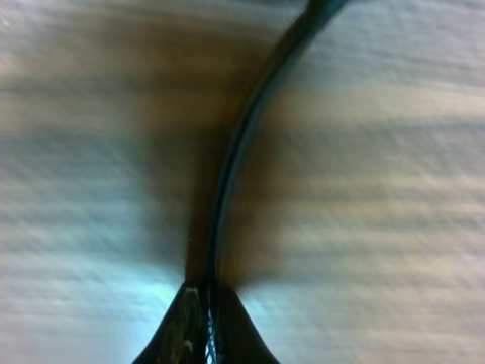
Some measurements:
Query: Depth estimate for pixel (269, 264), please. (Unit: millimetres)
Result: 96
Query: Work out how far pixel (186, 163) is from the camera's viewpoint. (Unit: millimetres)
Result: 82
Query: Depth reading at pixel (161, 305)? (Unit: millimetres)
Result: 99
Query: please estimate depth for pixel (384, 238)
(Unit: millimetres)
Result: 95
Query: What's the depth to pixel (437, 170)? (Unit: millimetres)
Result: 88
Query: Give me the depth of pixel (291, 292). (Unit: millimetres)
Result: 101
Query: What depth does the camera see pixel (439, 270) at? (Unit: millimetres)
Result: 101
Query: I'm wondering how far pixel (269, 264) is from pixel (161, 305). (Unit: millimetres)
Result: 36
